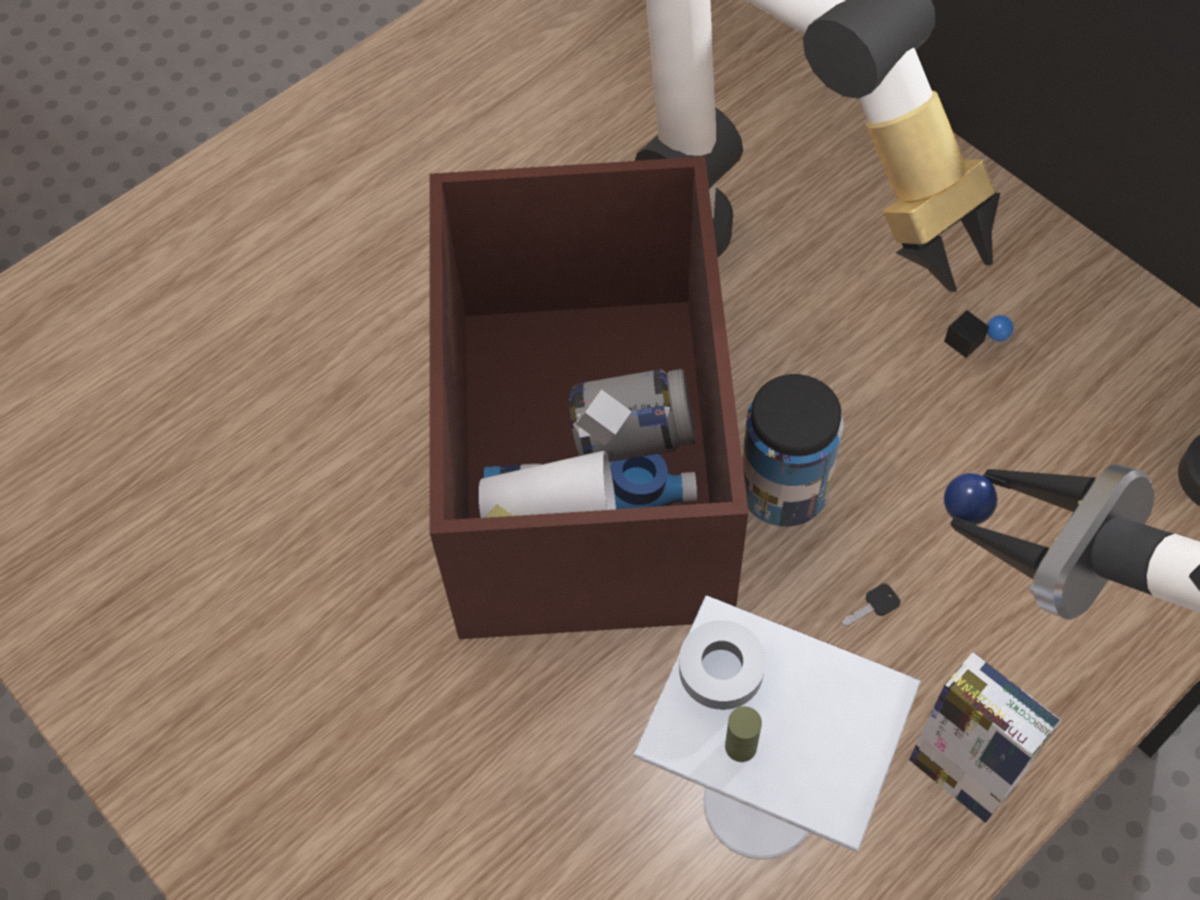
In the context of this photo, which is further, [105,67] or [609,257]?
[105,67]

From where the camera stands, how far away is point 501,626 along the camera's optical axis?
4.548 ft

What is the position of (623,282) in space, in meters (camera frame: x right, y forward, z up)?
(0.024, 1.553, 0.174)

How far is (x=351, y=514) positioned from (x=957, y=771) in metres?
0.622

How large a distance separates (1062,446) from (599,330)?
48.5 centimetres

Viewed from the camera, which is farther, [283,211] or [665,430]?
[283,211]

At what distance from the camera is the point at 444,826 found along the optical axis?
4.325 ft

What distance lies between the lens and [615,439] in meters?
1.349

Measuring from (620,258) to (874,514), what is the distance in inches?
14.22

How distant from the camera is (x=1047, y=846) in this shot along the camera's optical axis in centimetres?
219.0

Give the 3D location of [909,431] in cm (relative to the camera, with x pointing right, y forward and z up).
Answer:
(31.2, 150.7, 1.9)

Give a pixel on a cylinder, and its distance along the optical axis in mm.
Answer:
(743, 734), 1068 mm

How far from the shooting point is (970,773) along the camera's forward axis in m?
1.257

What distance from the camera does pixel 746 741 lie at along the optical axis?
3.517ft

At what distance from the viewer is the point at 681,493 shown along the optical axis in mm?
1429

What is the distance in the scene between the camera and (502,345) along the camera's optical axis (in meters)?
1.569

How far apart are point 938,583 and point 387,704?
53.0 centimetres

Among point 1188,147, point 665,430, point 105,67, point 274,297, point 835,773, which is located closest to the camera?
point 835,773
